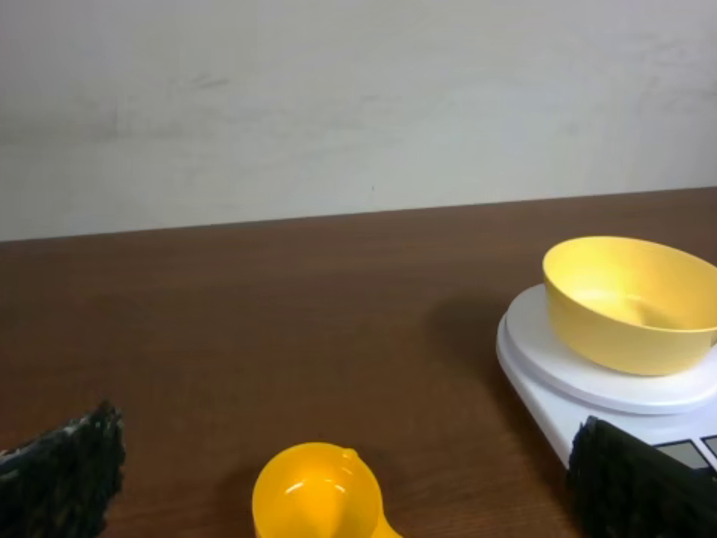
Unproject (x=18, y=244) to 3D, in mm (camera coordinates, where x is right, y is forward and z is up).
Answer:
(-407, 572, 29)

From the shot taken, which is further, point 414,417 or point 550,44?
point 550,44

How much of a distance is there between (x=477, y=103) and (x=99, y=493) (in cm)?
59.9

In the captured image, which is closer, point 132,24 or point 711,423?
point 711,423

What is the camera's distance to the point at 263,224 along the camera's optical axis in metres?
0.611

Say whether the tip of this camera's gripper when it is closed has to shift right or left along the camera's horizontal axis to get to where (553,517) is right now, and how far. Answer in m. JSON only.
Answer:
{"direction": "right", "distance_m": 0.109}

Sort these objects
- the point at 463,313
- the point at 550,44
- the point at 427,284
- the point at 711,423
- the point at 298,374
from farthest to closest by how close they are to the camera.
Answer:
the point at 550,44
the point at 427,284
the point at 463,313
the point at 298,374
the point at 711,423

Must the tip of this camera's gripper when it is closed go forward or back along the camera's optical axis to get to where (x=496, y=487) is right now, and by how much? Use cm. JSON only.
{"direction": "forward", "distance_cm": 18.7}

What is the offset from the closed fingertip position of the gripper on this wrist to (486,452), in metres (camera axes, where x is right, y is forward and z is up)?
(0.082, 0.210, -0.081)

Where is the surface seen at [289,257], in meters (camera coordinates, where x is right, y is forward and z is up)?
(-0.077, 0.534, 0.012)

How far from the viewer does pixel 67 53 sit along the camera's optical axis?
50.2cm

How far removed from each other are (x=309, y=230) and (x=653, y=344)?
0.401 m

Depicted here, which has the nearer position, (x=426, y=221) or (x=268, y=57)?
(x=268, y=57)

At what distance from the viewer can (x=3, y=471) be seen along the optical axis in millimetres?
67

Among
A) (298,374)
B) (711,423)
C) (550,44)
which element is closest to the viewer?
(711,423)

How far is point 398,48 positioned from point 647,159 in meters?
0.389

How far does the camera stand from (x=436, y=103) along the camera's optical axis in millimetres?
590

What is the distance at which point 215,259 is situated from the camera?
0.533 metres

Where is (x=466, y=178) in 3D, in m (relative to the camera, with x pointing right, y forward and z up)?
(0.143, 0.643, 0.119)

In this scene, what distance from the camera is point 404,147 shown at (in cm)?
60.9

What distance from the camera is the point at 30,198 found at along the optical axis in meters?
0.564

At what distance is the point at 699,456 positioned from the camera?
0.274m

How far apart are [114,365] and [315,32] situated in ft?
1.303

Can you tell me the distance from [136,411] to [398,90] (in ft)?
1.448

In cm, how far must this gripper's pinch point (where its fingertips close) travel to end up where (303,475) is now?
18.0

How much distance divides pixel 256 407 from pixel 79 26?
43.6 cm

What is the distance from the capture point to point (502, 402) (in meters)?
0.341
